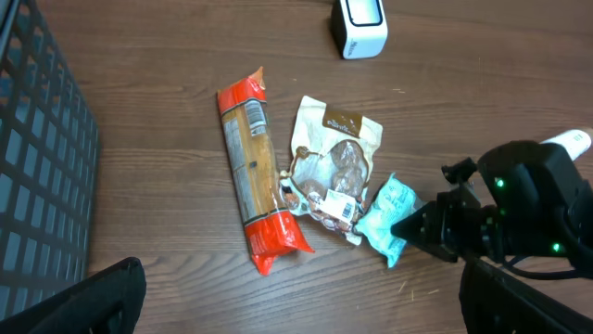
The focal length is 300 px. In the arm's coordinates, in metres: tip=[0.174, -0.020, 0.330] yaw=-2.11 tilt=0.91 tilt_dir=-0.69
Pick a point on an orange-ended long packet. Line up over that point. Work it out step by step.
Orange-ended long packet: at (272, 230)
Going straight down, the gripper lands at: (245, 299)
Offset right in the image ≈ 0.026 m
Offset up in the image ≈ 0.082 m
Image right, in the arm's axes = (cos(yaw), sin(yaw)) = (cos(-2.11), sin(-2.11)) = (-0.513, -0.858)
Image up, in the arm's axes = (-sin(yaw), cos(yaw)) = (0.858, -0.513)
Move = offset right · image right + offset up · image up = 0.026 · (-0.513, -0.858) + 0.082 · (0.858, -0.513) = (0.057, -0.064) m
Target = tip + move = (0.174, -0.020) + (0.057, -0.064) = (0.231, -0.084) m
Distance to move = √(0.057² + (-0.064)²) = 0.086 m
Lined up before the move (within 0.02 m)? 0.086 ≥ 0.02, so no
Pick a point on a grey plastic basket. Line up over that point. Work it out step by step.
Grey plastic basket: at (48, 125)
Going straight down, the gripper lands at: (245, 299)
Offset right in the image ≈ -0.195 m
Offset up in the image ≈ 0.135 m
Image right, in the arm's axes = (cos(yaw), sin(yaw)) = (cos(-2.11), sin(-2.11)) = (-0.513, -0.858)
Image up, in the arm's axes = (-sin(yaw), cos(yaw)) = (0.858, -0.513)
Move = offset right · image right + offset up · image up = -0.195 · (-0.513, -0.858) + 0.135 · (0.858, -0.513) = (0.216, 0.098) m
Target = tip + move = (0.174, -0.020) + (0.216, 0.098) = (0.390, 0.078) m
Distance to move = √(0.216² + 0.098²) = 0.237 m
Lined up before the move (within 0.02 m)? 0.237 ≥ 0.02, so no
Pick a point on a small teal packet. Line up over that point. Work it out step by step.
Small teal packet: at (392, 208)
Going straight down, the gripper lands at: (245, 299)
Offset right in the image ≈ 0.210 m
Offset up in the image ≈ 0.132 m
Image right, in the arm's axes = (cos(yaw), sin(yaw)) = (cos(-2.11), sin(-2.11)) = (-0.513, -0.858)
Image up, in the arm's axes = (-sin(yaw), cos(yaw)) = (0.858, -0.513)
Move = offset right · image right + offset up · image up = 0.210 · (-0.513, -0.858) + 0.132 · (0.858, -0.513) = (0.006, -0.248) m
Target = tip + move = (0.174, -0.020) + (0.006, -0.248) = (0.180, -0.268) m
Distance to move = √(0.006² + (-0.248)²) = 0.248 m
Lined up before the move (within 0.02 m)? 0.248 ≥ 0.02, so no
